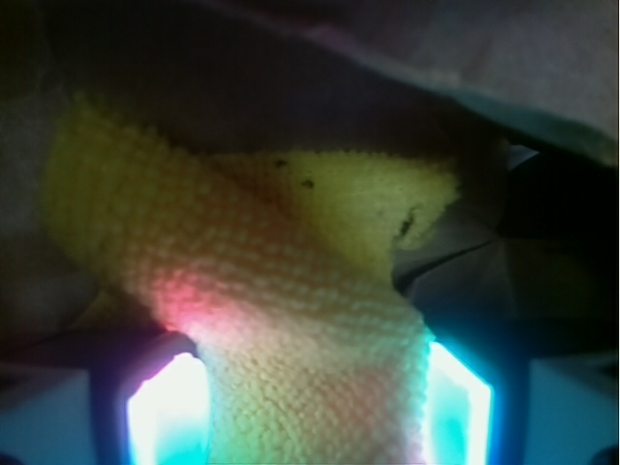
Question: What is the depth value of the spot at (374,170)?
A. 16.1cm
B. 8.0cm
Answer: B

